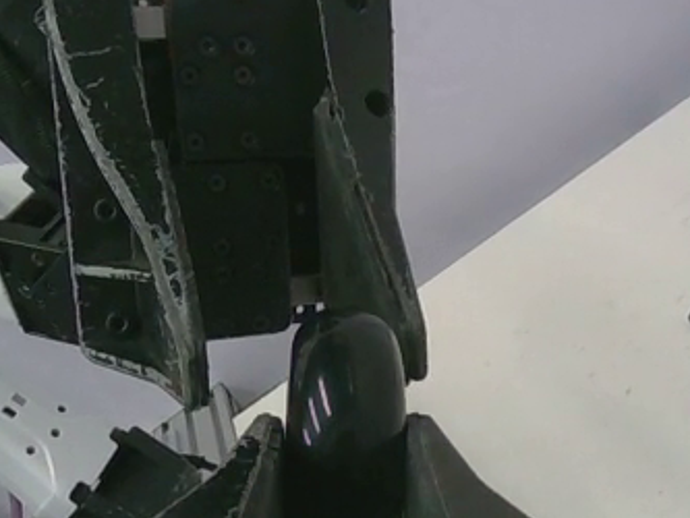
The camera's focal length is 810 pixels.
3D distance between the spot at (380, 432) and the spot at (293, 21): 13.5 centimetres
the spot at (282, 490) depth from viewpoint: 12.9 centimetres
distance from the spot at (284, 479) to the spot at (282, 490): 0.4 centimetres
the spot at (170, 30) to the spot at (195, 77) dist: 1.3 centimetres
the spot at (293, 21) depth value: 22.6 centimetres
